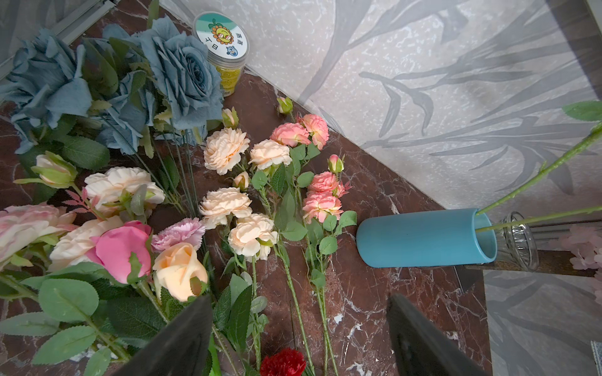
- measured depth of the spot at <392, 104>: 45 cm
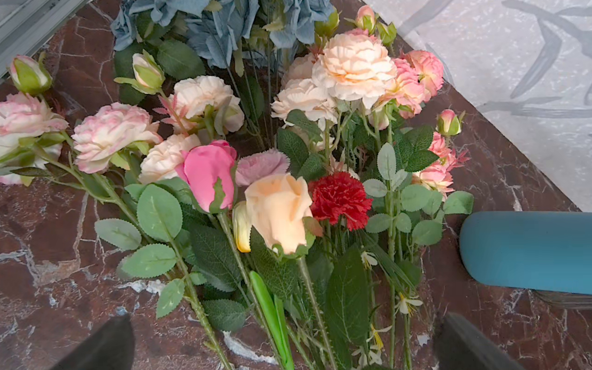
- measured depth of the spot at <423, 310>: 45 cm
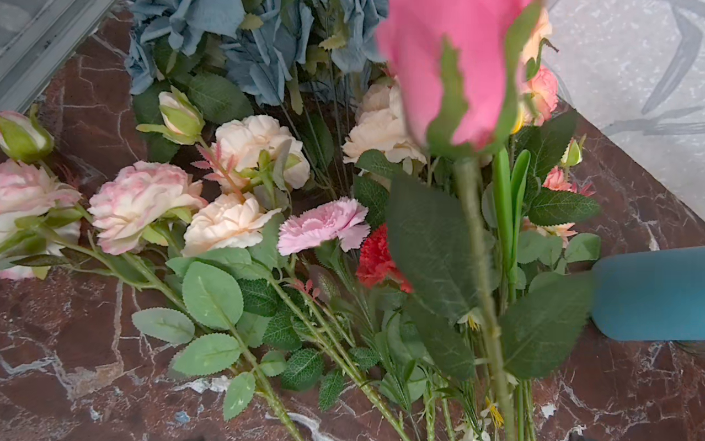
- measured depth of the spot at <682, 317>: 33 cm
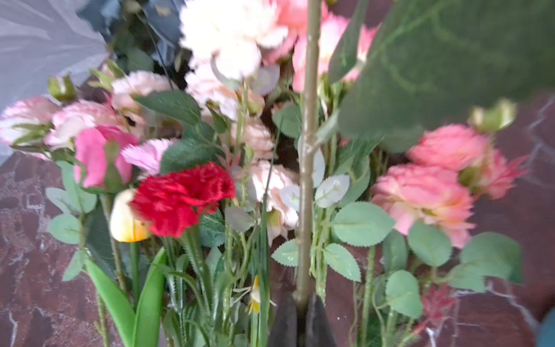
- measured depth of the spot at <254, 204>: 23 cm
